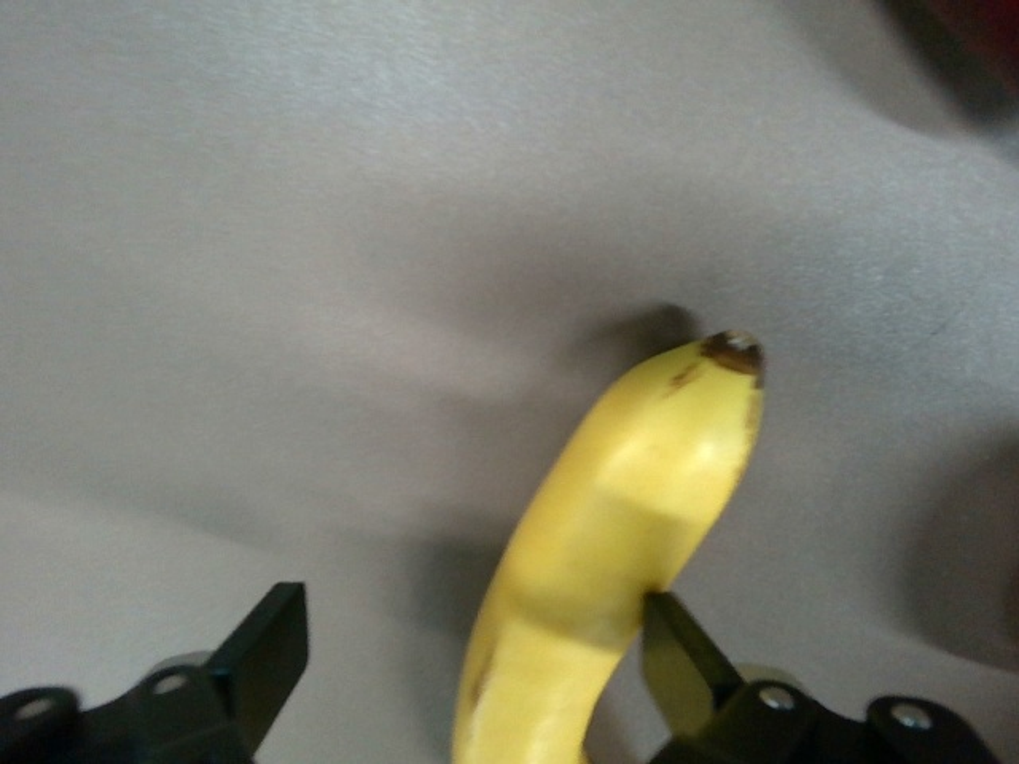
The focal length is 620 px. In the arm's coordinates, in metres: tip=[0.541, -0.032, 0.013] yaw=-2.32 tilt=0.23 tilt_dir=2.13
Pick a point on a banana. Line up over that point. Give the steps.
Banana: at (645, 476)
Where the gripper would land: (475, 622)
Offset right in the picture ≈ 0.041 m
Offset up in the picture ≈ 0.050 m
Picture right, in the arm's axes = (cos(yaw), sin(yaw)) = (cos(-2.32), sin(-2.32)) = (-0.681, -0.732)
Picture up, in the arm's axes = (-sin(yaw), cos(yaw)) = (0.732, -0.681)
Move = offset right × picture right + offset up × picture up = 0.041 × (-0.681, -0.732) + 0.050 × (0.732, -0.681) = (0.009, -0.064) m
Goal = tip + move = (0.541, -0.032) + (0.009, -0.064) = (0.550, -0.096) m
Distance to move = √(0.009² + (-0.064)²) = 0.065 m
Lined up before the move (within 0.02 m)? 0.065 ≥ 0.02, so no
